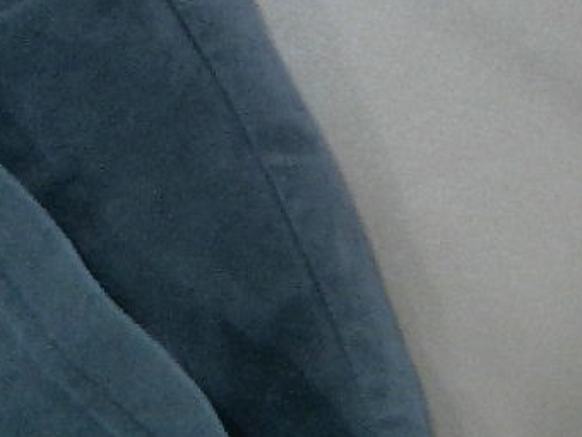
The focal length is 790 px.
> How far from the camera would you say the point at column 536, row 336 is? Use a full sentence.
From where the picture was taken, the point at column 536, row 336 is about 6.2 in away.
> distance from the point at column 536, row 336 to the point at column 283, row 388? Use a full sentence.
A straight line from the point at column 536, row 336 to the point at column 283, row 388 would be 2.0 in long.
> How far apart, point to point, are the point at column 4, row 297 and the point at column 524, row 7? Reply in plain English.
Straight-line distance, the point at column 4, row 297 to the point at column 524, row 7: 4.9 in.
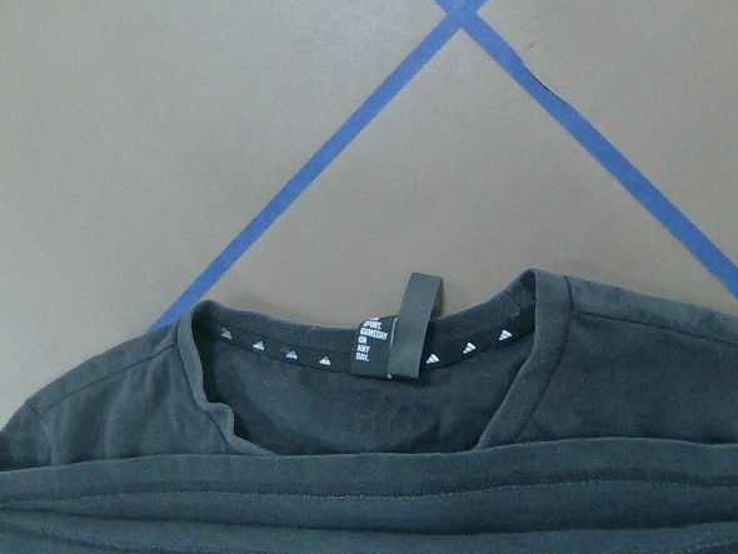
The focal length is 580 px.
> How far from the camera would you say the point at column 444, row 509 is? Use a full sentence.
From where the picture was taken, the point at column 444, row 509 is about 11.3 in away.
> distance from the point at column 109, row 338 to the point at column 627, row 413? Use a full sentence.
A straight line from the point at column 109, row 338 to the point at column 627, row 413 would be 11.5 in long.
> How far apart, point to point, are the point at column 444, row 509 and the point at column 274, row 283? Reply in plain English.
Straight-line distance, the point at column 444, row 509 to the point at column 274, row 283: 5.8 in.
